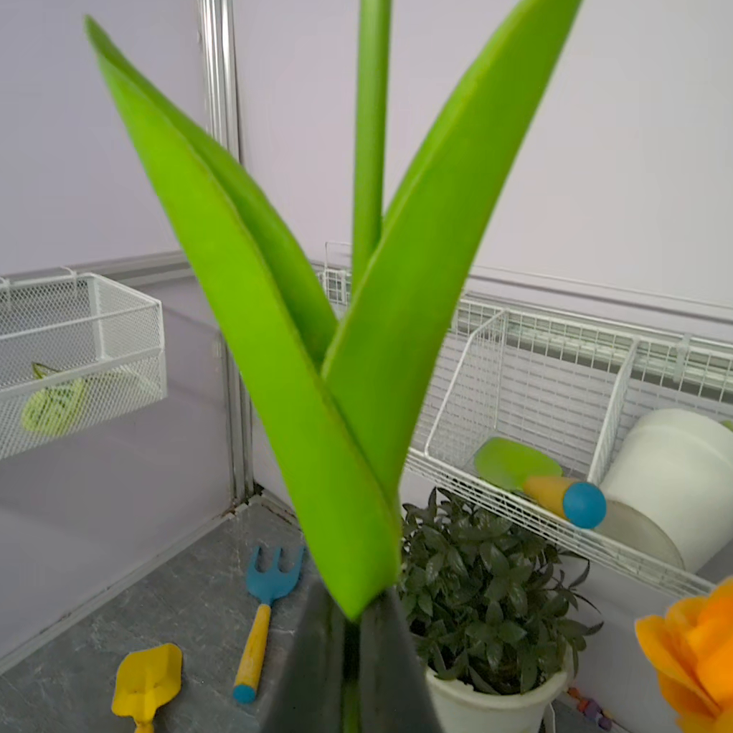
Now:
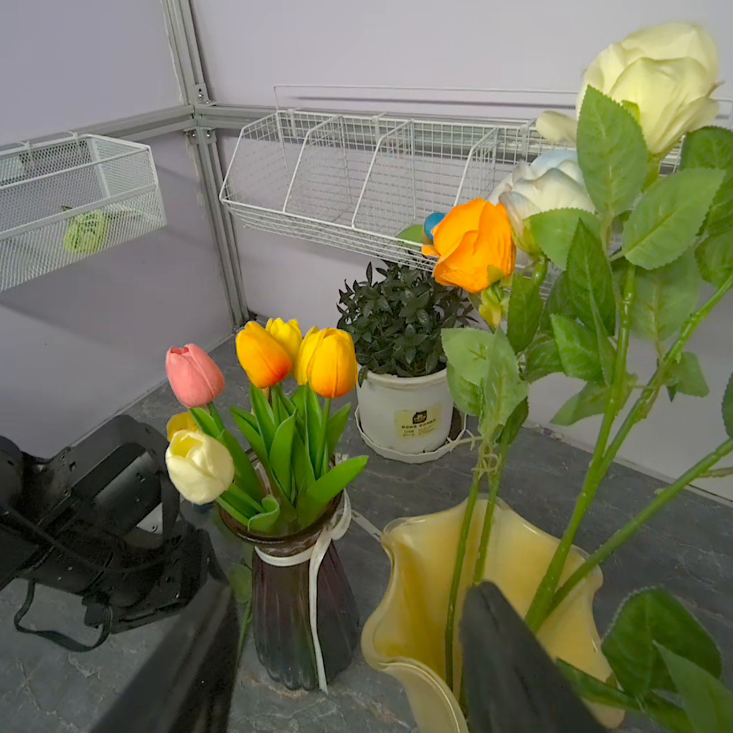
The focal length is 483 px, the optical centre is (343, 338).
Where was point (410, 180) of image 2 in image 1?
[493, 380]
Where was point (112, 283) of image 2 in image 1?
[89, 451]
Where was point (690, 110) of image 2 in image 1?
out of view
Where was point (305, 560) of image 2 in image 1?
out of view
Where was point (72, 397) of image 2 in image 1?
[0, 605]
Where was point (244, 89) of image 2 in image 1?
hidden
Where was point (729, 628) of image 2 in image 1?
out of view
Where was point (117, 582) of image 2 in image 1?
moved
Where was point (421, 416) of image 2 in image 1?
out of view
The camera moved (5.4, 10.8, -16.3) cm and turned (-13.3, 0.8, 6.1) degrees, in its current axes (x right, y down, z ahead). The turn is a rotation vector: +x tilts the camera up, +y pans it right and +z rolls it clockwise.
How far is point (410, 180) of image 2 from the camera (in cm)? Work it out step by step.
Same point in image 1: (493, 380)
Lens distortion: small, but non-square pixels can throw off triangulation
Depth: about 65.5 cm
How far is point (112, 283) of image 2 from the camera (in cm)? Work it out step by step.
Same point in image 1: (89, 451)
Lens distortion: small, but non-square pixels can throw off triangulation
Depth: about 79.8 cm
